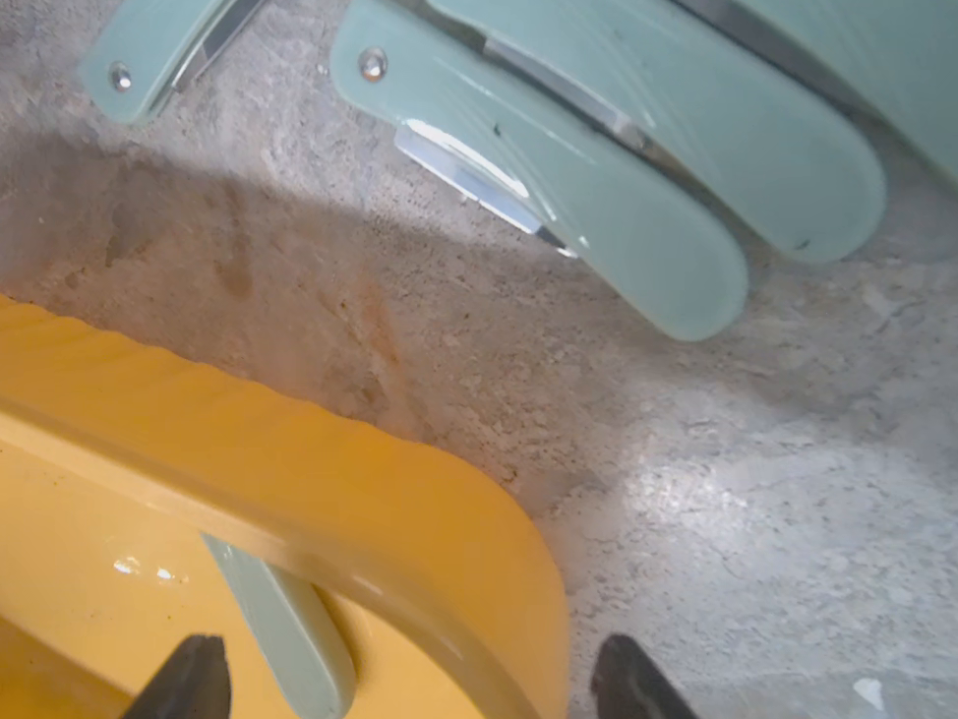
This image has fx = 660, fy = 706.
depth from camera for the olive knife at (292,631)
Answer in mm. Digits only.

180

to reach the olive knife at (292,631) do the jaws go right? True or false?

False.

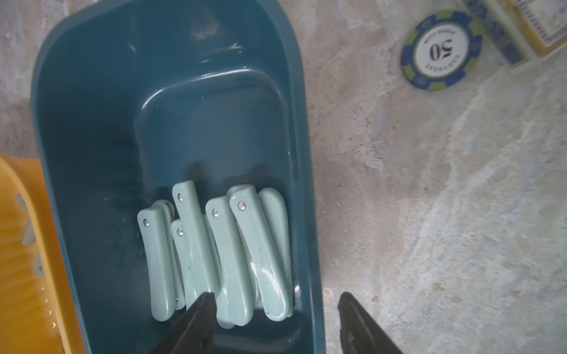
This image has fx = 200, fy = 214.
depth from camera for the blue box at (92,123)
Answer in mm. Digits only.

155

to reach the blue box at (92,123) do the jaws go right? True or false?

False.

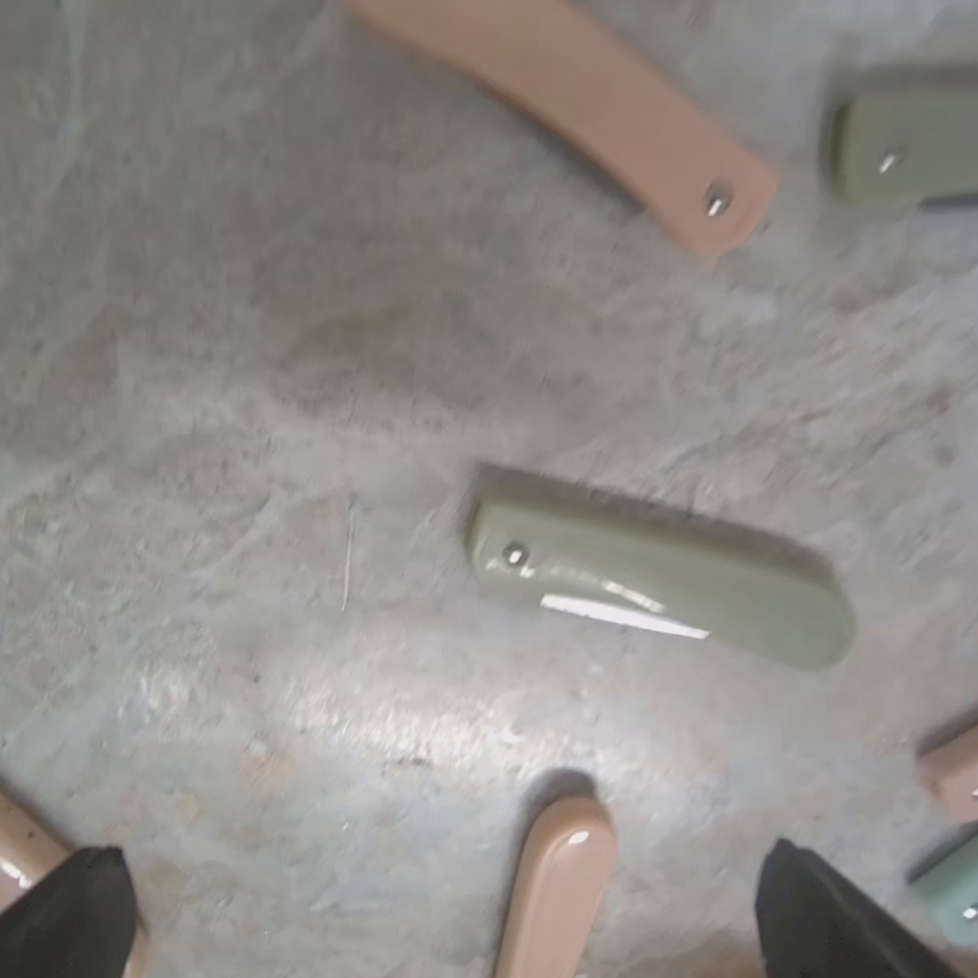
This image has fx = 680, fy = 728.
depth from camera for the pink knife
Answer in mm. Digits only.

173

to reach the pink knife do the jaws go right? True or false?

True.

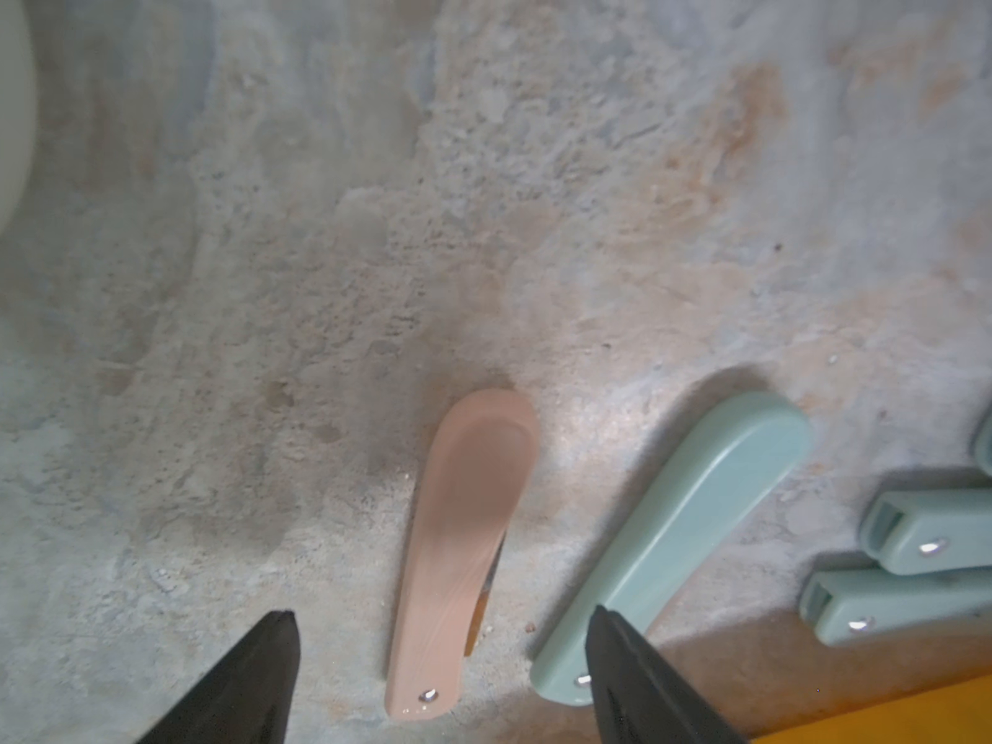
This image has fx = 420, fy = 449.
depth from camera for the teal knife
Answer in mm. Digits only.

101

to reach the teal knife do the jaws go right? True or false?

True.

